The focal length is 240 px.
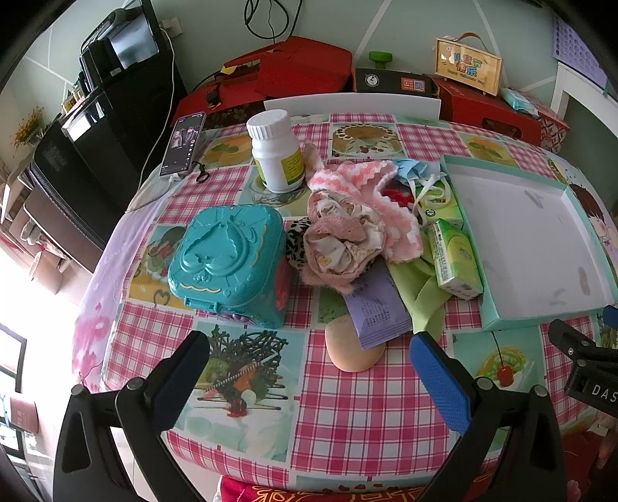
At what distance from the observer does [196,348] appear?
0.287ft

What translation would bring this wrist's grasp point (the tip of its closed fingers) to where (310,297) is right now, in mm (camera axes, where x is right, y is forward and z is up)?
(3, 89, 5)

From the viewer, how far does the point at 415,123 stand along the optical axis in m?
0.361

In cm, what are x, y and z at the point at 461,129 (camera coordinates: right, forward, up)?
(30.8, 34.4, 27.4)

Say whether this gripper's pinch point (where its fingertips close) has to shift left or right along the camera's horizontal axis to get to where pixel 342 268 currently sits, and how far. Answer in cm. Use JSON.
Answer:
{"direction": "right", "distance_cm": 2.7}

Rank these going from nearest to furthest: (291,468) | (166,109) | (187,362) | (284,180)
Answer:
(187,362)
(291,468)
(284,180)
(166,109)

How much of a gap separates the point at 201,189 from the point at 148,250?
12.9 centimetres

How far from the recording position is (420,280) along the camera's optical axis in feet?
0.595

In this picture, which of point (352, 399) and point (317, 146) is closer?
point (352, 399)

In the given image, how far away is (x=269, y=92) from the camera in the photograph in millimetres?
438

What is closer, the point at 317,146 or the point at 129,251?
the point at 129,251

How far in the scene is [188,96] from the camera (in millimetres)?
515

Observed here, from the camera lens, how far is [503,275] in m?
0.187

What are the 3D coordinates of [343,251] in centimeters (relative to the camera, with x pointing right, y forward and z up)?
(2.6, 17.5, 1.1)

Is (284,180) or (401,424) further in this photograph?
(284,180)

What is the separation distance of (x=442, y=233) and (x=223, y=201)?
276 mm

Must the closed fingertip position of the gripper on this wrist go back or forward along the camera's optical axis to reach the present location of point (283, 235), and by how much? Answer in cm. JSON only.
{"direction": "forward", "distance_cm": 3.9}

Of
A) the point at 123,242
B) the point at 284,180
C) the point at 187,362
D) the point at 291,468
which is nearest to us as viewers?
the point at 187,362

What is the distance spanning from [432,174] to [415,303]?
0.158 metres

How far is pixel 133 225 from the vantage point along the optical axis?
0.322 meters

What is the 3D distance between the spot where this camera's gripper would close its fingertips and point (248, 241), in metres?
0.067

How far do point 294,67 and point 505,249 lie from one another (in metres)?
0.517

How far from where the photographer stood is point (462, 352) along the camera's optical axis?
0.164 metres

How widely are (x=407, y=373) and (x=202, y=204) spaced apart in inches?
12.99

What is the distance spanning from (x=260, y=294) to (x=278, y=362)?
81 millimetres

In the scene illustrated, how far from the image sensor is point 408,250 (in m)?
0.184

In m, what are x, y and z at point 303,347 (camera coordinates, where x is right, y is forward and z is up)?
(-0.004, 0.195, -0.070)
